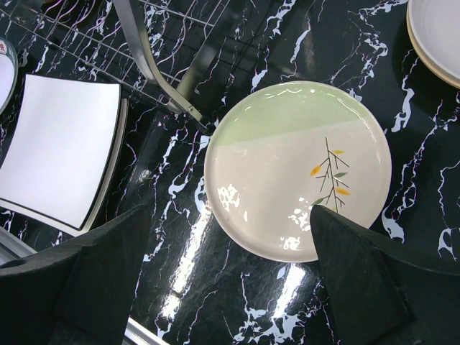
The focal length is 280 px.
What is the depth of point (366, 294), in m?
0.09
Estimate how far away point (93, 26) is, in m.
0.50
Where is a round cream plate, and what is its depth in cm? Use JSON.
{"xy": [299, 145], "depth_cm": 33.0}
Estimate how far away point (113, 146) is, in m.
0.40
